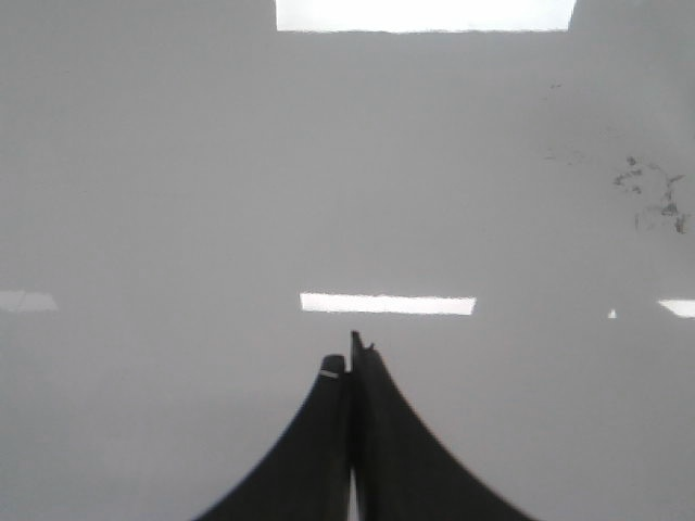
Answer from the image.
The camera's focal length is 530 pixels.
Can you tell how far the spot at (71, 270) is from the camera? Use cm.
Depth: 38.4 centimetres.

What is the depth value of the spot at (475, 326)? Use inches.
Somewhere near 14.9 inches.

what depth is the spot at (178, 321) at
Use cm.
37.8 centimetres from the camera.

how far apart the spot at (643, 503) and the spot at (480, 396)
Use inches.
Somewhere around 4.9 inches.

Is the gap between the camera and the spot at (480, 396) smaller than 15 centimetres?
No.

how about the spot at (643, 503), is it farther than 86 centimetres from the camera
No.

